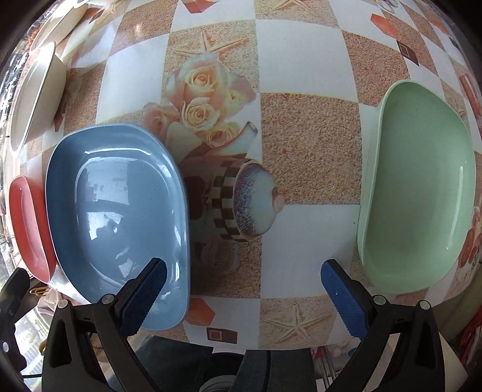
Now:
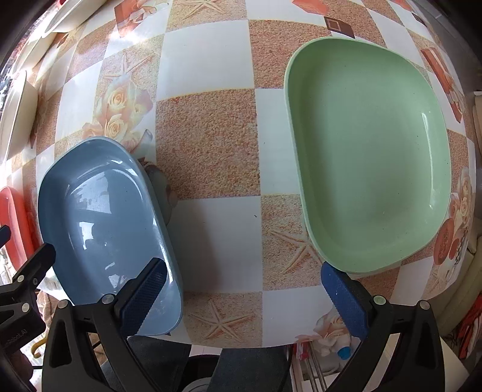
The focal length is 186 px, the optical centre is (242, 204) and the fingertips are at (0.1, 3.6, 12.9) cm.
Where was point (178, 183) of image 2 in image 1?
[287, 187]
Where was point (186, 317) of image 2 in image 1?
[263, 324]
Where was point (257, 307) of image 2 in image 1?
[332, 305]
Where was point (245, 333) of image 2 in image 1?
[316, 333]
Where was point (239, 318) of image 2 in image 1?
[316, 319]
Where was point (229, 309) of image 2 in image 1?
[310, 311]
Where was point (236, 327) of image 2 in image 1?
[310, 329]
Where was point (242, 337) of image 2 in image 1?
[312, 337]
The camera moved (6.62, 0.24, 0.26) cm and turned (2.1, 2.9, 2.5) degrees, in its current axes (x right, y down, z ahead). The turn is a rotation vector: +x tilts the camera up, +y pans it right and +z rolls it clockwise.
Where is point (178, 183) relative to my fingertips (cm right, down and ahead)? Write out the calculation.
Match in image 1: (287, 187)
Lens distortion: small
Corrected for the turn = (287, 187) rotated by (-2.1, -2.9, -2.5) degrees = (276, 192)
Shift in x = 276 - 178 = 98 px
Pixels from centre = 276 - 242 = 34 px
Depth = (focal length × move right - pixels from centre × move ahead) / shift = (186 × 6.62 - 34 × 0.26) / 98 = (1231.32 - 8.84) / 98 = 1222.48 / 98 = 12.5 cm
Right of the camera ≈ -4.5 cm
Down from the camera ≈ -1.5 cm
Offset = (right, down, depth) - fingertips = (-4.5, -1.5, 12.5) - (0.1, 3.6, 12.9) = (-4.6, -5.1, -0.4) cm
Is that point where the fingertips would close? no
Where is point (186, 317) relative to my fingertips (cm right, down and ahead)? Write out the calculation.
Match in image 1: (263, 324)
Lens distortion: too large to triangulate
Depth ≈ 14.5 cm
Right of the camera ≈ -5.3 cm
Down from the camera ≈ 10.6 cm
Offset = (right, down, depth) - fingertips = (-5.3, 10.6, 14.5) - (0.1, 3.6, 12.9) = (-5.4, 7.0, 1.6) cm
Is that point where the fingertips would close? no
